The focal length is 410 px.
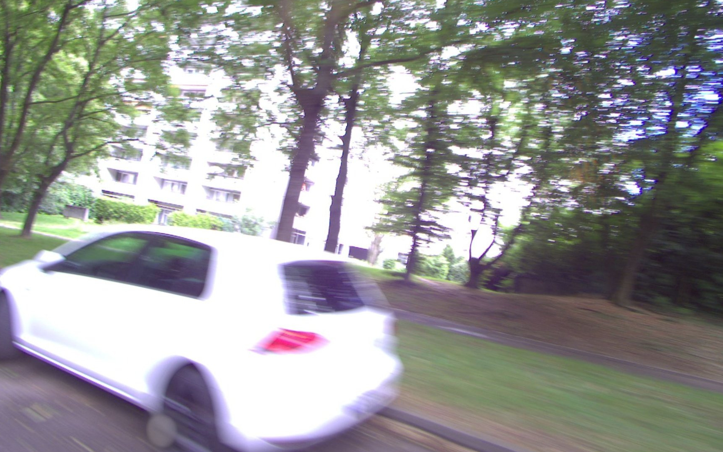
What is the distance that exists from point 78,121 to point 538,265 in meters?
18.4

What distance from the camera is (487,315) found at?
11.9 meters

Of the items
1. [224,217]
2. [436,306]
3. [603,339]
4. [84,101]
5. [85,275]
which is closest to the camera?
[85,275]

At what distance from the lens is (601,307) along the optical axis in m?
13.2

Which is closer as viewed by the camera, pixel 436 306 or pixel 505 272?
pixel 436 306

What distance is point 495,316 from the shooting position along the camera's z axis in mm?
11861

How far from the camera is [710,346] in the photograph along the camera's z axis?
398 inches

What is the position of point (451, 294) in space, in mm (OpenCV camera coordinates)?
(3268, 2370, 14857)

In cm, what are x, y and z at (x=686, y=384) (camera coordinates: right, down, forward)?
(571, 268, 720)

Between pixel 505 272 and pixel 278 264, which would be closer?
pixel 278 264

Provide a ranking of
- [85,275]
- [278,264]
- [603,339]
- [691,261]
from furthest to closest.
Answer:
1. [691,261]
2. [603,339]
3. [85,275]
4. [278,264]

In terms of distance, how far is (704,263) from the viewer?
14.2m

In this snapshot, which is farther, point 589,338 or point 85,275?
point 589,338

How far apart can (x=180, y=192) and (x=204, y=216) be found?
10113 mm

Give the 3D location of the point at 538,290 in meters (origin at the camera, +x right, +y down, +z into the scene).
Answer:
(7.10, 2.49, 16.51)

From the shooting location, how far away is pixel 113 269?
10.2 ft

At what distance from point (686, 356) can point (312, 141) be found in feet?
31.7

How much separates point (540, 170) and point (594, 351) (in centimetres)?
485

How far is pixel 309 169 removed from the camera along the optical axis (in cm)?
752

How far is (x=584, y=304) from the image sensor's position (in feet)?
44.4

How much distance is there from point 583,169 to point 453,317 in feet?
16.0

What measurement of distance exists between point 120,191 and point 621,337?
51494mm

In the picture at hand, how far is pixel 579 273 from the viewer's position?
62.3 feet
